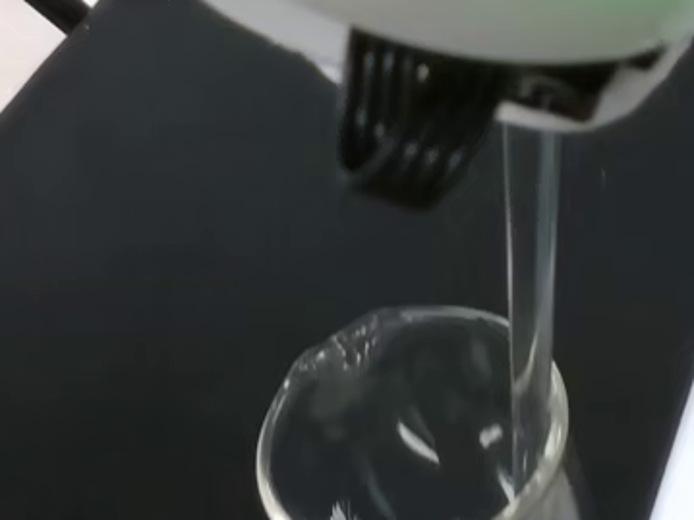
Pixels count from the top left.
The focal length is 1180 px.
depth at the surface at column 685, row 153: 41.4cm
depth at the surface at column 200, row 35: 56.1cm
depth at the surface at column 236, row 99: 51.7cm
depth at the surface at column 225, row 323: 42.4cm
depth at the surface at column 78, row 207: 49.8cm
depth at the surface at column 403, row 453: 28.2cm
